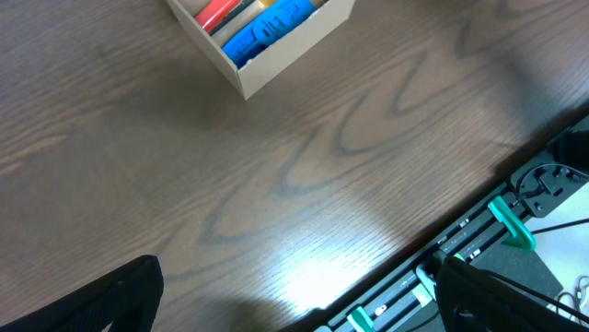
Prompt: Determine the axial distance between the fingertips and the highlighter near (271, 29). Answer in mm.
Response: The highlighter near (271, 29): 357 millimeters.

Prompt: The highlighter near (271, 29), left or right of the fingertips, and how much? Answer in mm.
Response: About 34 millimeters left.

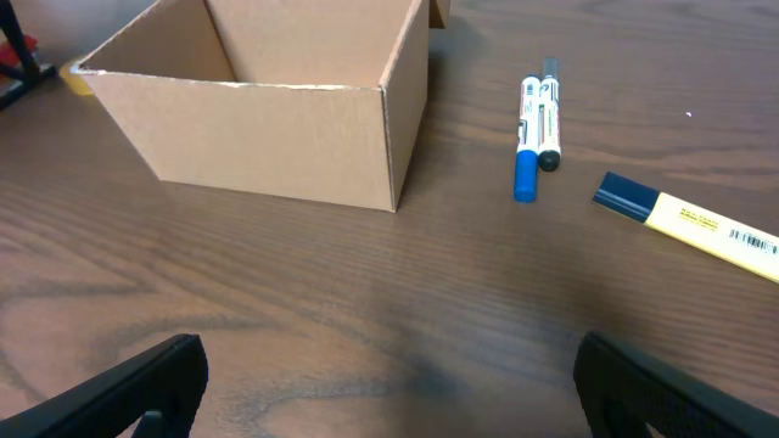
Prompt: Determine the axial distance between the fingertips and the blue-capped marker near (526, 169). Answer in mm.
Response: The blue-capped marker near (526, 169): 189 millimeters.

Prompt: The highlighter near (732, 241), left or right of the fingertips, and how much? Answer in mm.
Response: About 199 millimeters right.

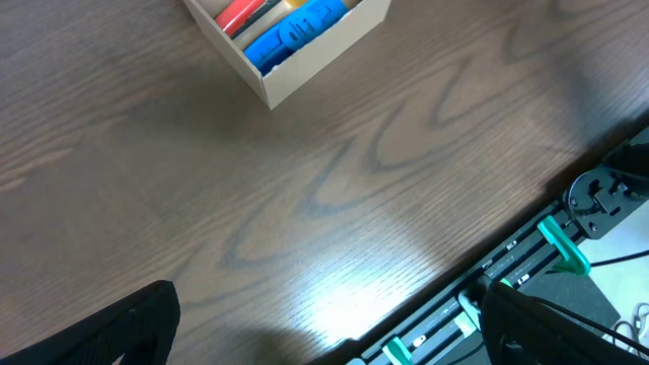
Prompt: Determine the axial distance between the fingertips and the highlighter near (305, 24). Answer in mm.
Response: The highlighter near (305, 24): 363 millimeters.

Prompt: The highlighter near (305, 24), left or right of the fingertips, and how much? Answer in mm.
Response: About 26 millimeters left.

